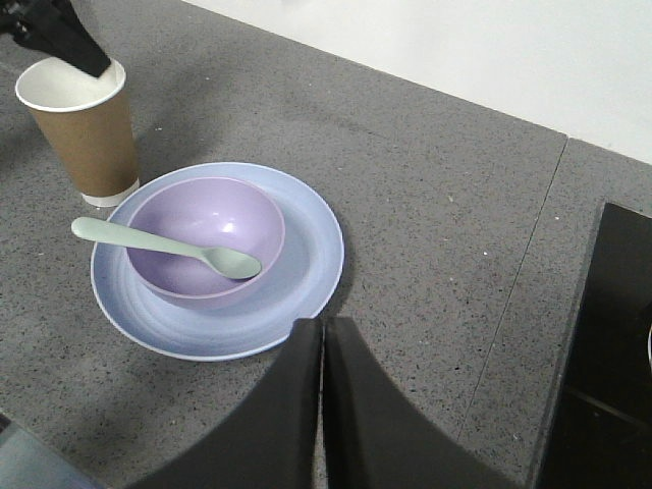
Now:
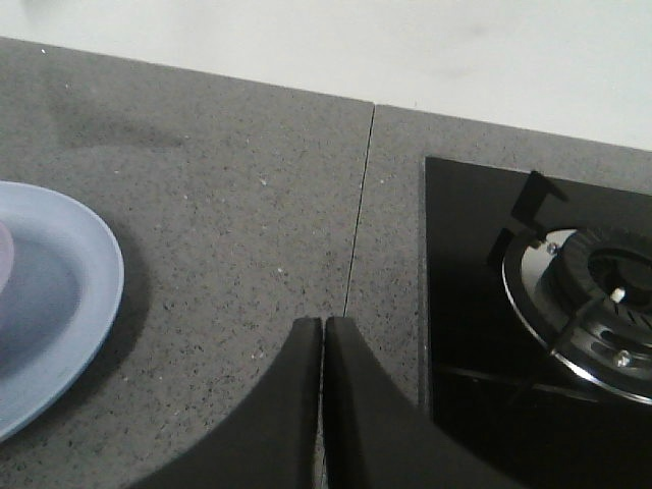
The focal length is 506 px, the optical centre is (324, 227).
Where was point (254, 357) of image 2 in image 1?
[421, 342]
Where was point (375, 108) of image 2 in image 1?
[567, 142]
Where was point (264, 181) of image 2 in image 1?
[451, 198]
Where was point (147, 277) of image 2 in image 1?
[353, 260]
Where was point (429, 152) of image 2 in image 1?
[611, 197]
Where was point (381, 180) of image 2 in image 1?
[556, 217]
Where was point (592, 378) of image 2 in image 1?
out of view
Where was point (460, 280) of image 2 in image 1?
[607, 327]
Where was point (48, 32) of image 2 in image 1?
[301, 33]
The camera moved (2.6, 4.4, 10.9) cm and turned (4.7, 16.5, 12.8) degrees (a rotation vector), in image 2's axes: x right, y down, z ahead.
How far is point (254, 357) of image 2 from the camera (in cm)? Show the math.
Same point in image 1: (421, 342)
Lens distortion: small
With the camera's turn undone = (421, 342) rotated by (-4.7, -16.5, -12.8) degrees = (303, 375)
Parallax in x = 303 - 254 = 49 px
Pixels from centre = 303 - 324 = -21 px
Depth = (focal length × move right - pixels from centre × move ahead) / parallax = (506 × 2.6 - (-21) × 10.9) / 49 = (1315.6 - (-228.9)) / 49 = 1544.5 / 49 = 31.5 cm
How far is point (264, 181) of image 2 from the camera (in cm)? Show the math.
Same point in image 1: (451, 198)
Lens distortion: small
With the camera's turn undone = (451, 198) rotated by (-4.7, -16.5, -12.8) degrees = (299, 229)
Parallax in y = 229 - 181 = 48 px
Pixels from centre = 229 - 227 = 2 px
Depth = (focal length × move down - pixels from centre × move ahead) / parallax = (506 × 4.4 - 2 × 10.9) / 48 = (2226.4 - 21.8) / 48 = 2204.6 / 48 = 45.9 cm
